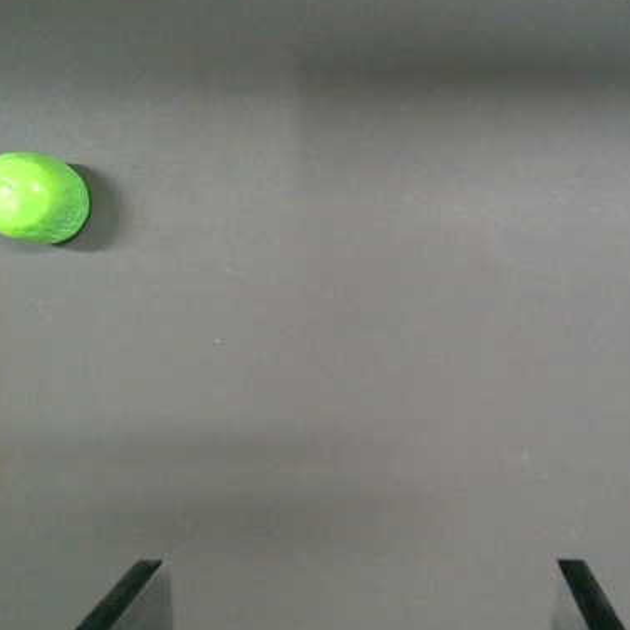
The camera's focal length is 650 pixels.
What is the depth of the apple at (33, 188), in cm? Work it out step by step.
Physical size ≈ 7.1 cm
Endpoints: (24, 239), (40, 152)
Apparent size = √((40 − 24)² + (239 − 152)²) = 88 px
Depth = focal length × physical size ÷ apparent size = 650 × 7.1 ÷ 88 = 52.4 cm
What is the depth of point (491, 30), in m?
0.529
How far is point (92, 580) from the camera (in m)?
0.609
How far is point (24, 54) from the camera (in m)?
0.544
